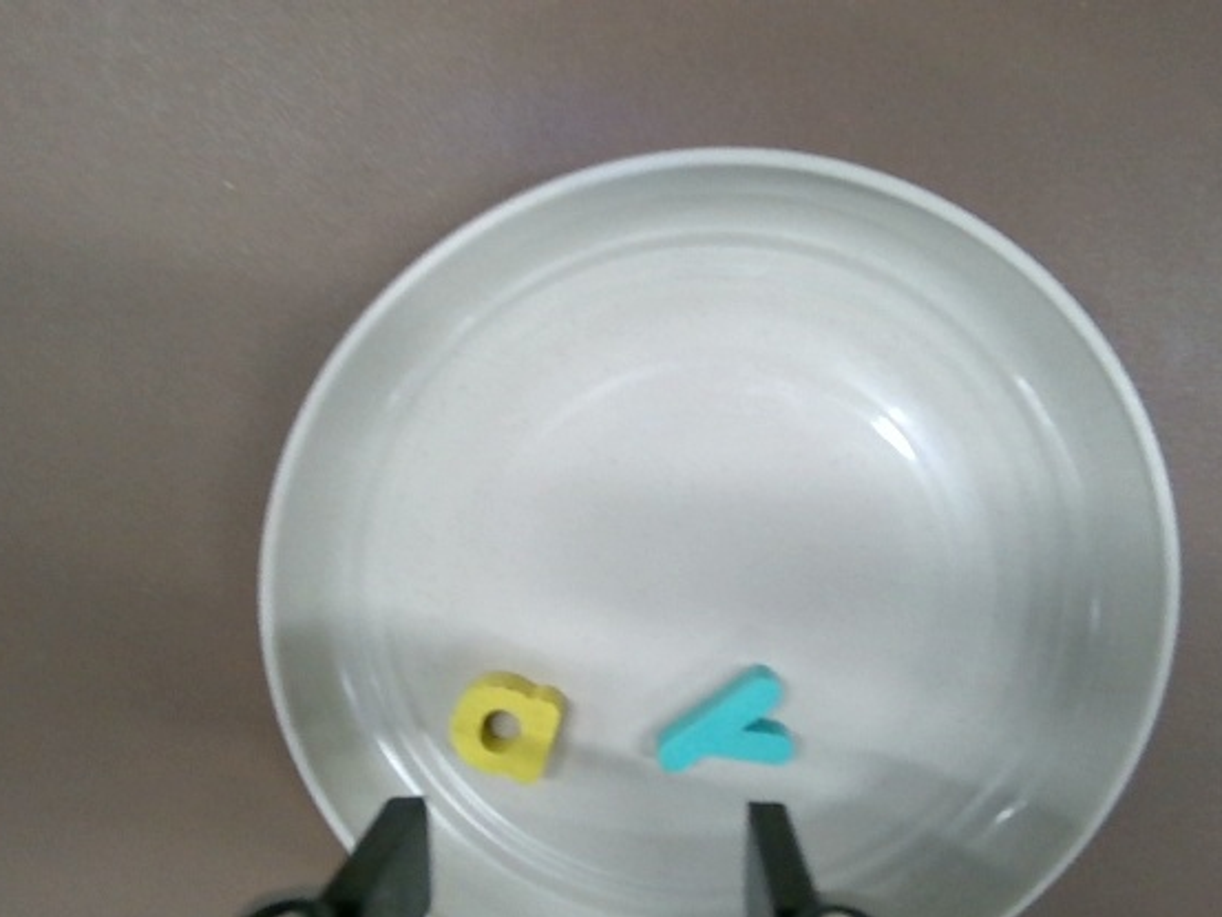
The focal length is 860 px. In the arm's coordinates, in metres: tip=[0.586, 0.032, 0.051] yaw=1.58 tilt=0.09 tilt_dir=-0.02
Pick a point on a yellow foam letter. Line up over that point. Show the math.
Yellow foam letter: at (513, 725)
Going straight down, the gripper lands at: (603, 735)
Gap right in the image: about -0.022 m
Gap up in the image: about 0.003 m
Image right, in the arm's axes = (cos(yaw), sin(yaw)) = (cos(1.58), sin(1.58)) = (-0.009, 1.000)
Image up, in the arm's axes = (-sin(yaw), cos(yaw)) = (-1.000, -0.009)
Move = gap right * image right + gap up * image up = -0.022 * (-0.009, 1.000) + 0.003 * (-1.000, -0.009) = (-0.003, -0.022) m
Goal = tip + move = (0.586, 0.032) + (-0.003, -0.022) = (0.583, 0.010) m
Distance to move = sqrt((-0.003)^2 + (-0.022)^2) = 0.022 m
Lined up before the move (within 0.02 m)? 0.022 >= 0.02, so no
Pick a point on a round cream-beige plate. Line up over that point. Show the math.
Round cream-beige plate: at (721, 246)
Going straight down, the gripper lands at: (603, 735)
Gap right in the image: about 0.028 m
Gap up in the image: about 0.114 m
Image right, in the arm's axes = (cos(yaw), sin(yaw)) = (cos(1.58), sin(1.58)) = (-0.009, 1.000)
Image up, in the arm's axes = (-sin(yaw), cos(yaw)) = (-1.000, -0.009)
Move = gap right * image right + gap up * image up = 0.028 * (-0.009, 1.000) + 0.114 * (-1.000, -0.009) = (-0.114, 0.027) m
Goal = tip + move = (0.586, 0.032) + (-0.114, 0.027) = (0.472, 0.059) m
Distance to move = sqrt((-0.114)^2 + 0.027^2) = 0.117 m
Lined up before the move (within 0.02 m)? 0.117 >= 0.02, so no
